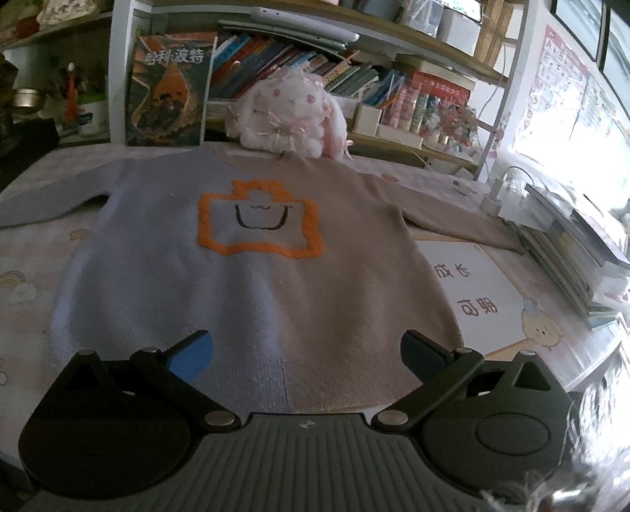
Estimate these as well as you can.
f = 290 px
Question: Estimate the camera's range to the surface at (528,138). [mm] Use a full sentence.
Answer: From where the picture was taken, the surface at (528,138) is about 978 mm away.

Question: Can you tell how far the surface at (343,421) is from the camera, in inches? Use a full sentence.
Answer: Seen from the camera, the surface at (343,421) lies at a depth of 2.2 in.

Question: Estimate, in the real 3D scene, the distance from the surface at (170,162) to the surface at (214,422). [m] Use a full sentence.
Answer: From the surface at (170,162) to the surface at (214,422) it is 0.463 m.

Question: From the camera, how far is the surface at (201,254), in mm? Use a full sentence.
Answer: The distance from the camera to the surface at (201,254) is 267 mm.

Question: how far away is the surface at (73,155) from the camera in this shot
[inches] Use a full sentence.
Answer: The surface at (73,155) lies at roughly 16.8 in from the camera.

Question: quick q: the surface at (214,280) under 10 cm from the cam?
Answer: nope

